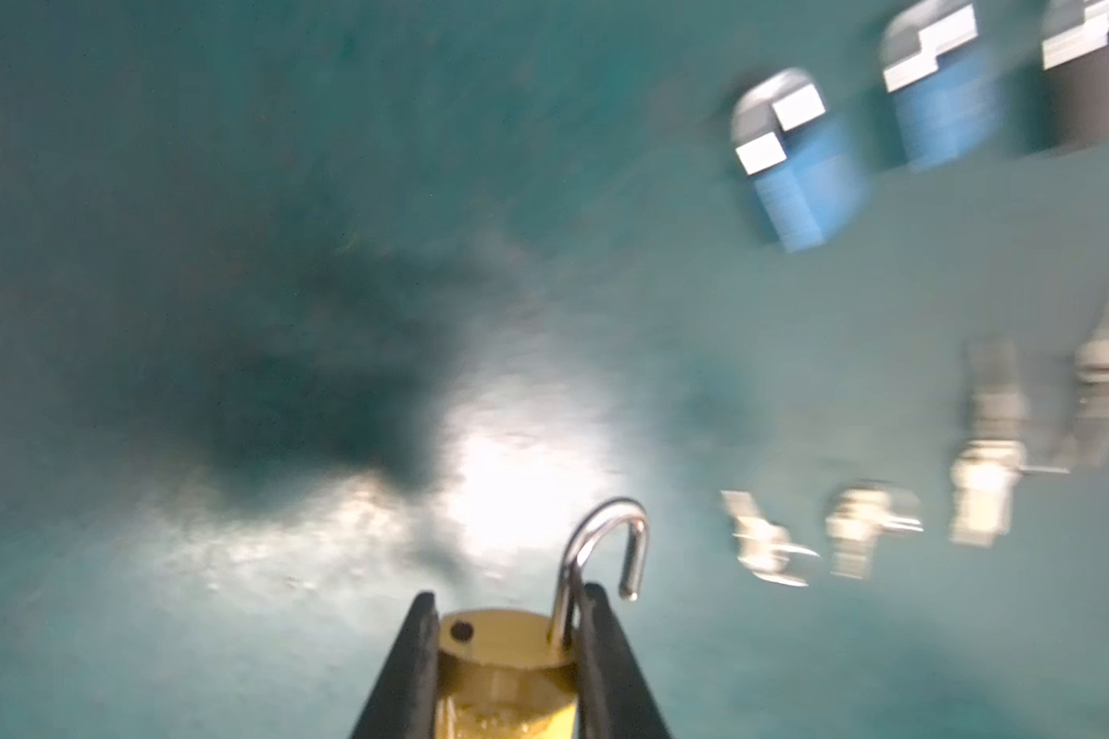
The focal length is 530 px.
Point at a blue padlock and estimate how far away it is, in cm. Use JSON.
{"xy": [787, 138], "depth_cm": 14.7}
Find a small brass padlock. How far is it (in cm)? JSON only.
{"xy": [504, 712], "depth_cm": 7.9}
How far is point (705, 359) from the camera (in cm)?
15.9
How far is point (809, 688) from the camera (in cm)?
20.1
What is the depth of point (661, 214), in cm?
14.5
